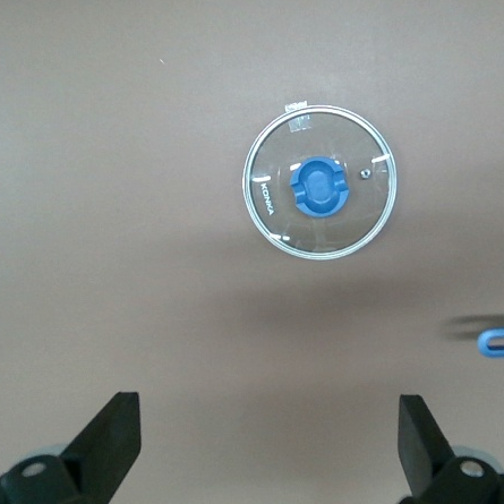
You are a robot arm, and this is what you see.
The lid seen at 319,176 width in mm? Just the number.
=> 171
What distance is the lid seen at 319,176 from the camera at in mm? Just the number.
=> 444
